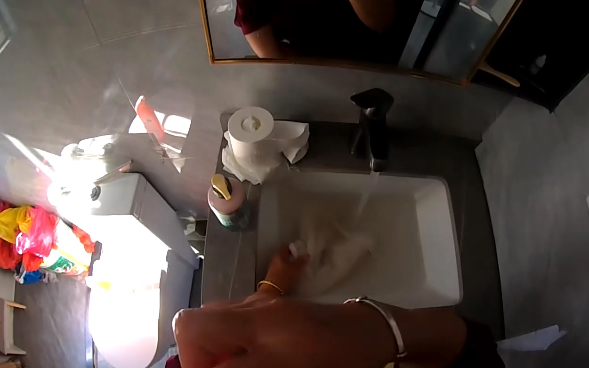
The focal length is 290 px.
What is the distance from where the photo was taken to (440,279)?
0.54 meters

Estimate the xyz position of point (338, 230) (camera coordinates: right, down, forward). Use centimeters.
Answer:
(9.9, 10.5, 65.0)

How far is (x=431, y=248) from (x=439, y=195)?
141mm

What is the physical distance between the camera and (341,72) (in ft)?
1.61

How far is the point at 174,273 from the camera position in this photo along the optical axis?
3.456 feet

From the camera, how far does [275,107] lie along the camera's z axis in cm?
56.3

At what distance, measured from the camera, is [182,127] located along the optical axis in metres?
1.22

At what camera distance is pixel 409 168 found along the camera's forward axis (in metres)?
0.62

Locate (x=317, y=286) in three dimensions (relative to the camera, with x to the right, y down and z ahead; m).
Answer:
(0.043, 0.199, 0.541)

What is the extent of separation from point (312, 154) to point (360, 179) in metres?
0.16

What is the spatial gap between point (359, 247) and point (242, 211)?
0.29m

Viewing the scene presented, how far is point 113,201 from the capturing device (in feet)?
2.47

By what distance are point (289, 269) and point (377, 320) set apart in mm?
376

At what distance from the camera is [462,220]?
1.783 ft

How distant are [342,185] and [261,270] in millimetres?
300

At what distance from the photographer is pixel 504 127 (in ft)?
1.62

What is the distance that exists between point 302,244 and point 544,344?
0.51m

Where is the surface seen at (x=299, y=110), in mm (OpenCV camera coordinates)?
(8, -144, 559)
